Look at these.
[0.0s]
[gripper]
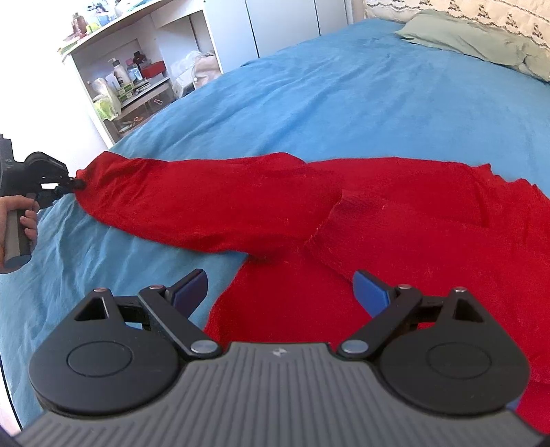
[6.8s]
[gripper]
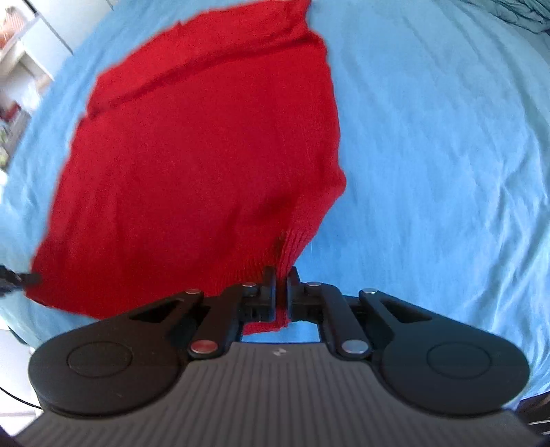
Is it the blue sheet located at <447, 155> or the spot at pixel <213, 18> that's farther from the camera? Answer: spot at pixel <213, 18>
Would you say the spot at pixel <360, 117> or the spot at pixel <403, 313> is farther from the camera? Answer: spot at pixel <360, 117>
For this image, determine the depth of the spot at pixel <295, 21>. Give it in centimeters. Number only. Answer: 30.0
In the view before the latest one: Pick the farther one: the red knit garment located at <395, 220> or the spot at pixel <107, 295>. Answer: red knit garment located at <395, 220>
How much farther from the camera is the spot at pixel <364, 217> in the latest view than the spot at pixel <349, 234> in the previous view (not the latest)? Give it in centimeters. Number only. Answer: 4.1
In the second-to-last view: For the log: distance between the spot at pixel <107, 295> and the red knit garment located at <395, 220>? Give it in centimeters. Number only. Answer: 18.5
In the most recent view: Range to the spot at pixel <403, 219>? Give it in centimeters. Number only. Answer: 21.7
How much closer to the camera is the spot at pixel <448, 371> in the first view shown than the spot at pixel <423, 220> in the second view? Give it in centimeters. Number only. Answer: 17.0
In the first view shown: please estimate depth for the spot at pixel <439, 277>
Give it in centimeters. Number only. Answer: 14.6
